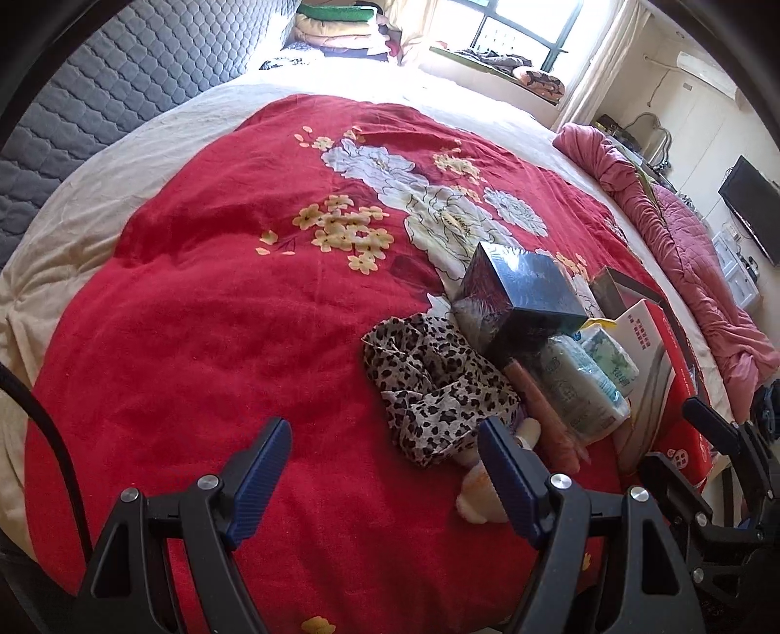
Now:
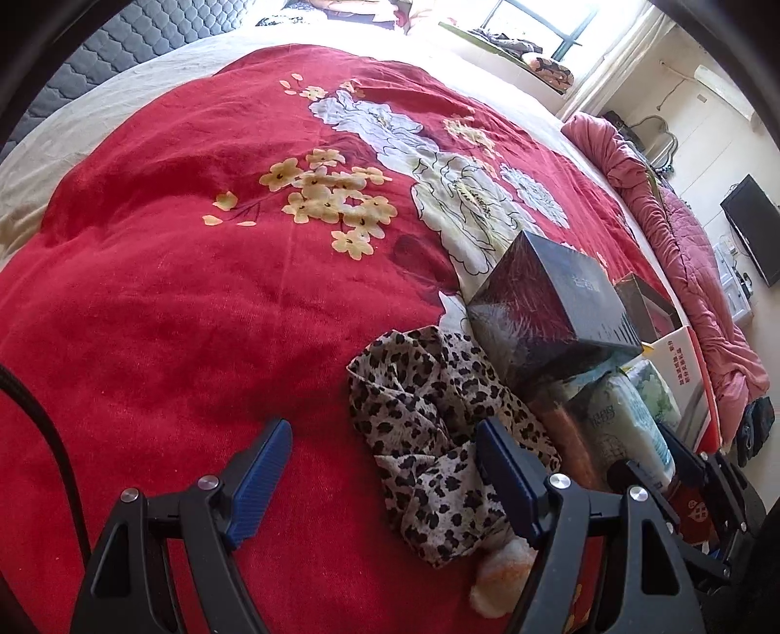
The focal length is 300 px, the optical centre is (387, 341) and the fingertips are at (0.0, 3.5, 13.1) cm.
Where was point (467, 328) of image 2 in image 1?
[451, 317]
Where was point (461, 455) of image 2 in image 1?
[441, 393]
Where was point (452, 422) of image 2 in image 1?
[435, 373]
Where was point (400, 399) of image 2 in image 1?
[395, 355]
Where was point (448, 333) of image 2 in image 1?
[430, 316]
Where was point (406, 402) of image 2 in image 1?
[400, 357]
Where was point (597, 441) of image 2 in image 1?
[554, 388]
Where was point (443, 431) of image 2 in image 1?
[428, 378]
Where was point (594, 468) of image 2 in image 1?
[551, 407]
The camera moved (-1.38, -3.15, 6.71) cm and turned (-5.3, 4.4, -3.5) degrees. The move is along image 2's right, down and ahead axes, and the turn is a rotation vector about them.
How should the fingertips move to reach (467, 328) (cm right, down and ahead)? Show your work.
Same point in image 1: (451, 317)
Lens distortion: small
Corrected for the turn = (451, 317) rotated by (5.3, -4.4, 3.5) degrees = (430, 293)
Parallax in x = 430 - 467 = -37 px
Pixels from centre = 430 - 387 = 43 px
Depth = (focal length × move right - pixels from centre × move ahead) / parallax = (300 × (-1.38) - 43 × 6.71) / (-37) = (-414 - 288.53) / (-37) = -702.53 / (-37) = 19.0 cm
Right of the camera = (x - centre x) × depth / focal length = (467 - 387) × 19.0 / 300 = 5.1 cm
Down from the camera = (y - centre y) × depth / focal length = (328 - 341) × 19.0 / 300 = -0.8 cm
Offset = (right, down, depth) - fingertips = (5.1, -0.8, 19.0) - (0.0, 3.5, 13.1) = (5.1, -4.3, 5.9) cm
Is that point where the fingertips would close? no
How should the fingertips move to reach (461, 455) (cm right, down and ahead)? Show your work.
Same point in image 1: (441, 393)
Lens distortion: too large to triangulate
Estimated depth ≈ 11.1 cm
Right of the camera ≈ 3.0 cm
Down from the camera ≈ 4.6 cm
Offset = (right, down, depth) - fingertips = (3.0, 4.6, 11.1) - (0.0, 3.5, 13.1) = (3.0, 1.1, -2.0) cm
Is that point where the fingertips would close? maybe
